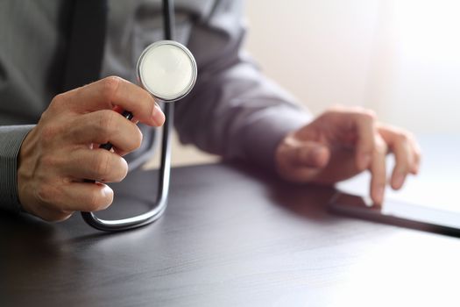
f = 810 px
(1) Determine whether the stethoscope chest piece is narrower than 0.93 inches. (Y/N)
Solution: N
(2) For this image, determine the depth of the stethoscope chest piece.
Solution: About 24.1 inches
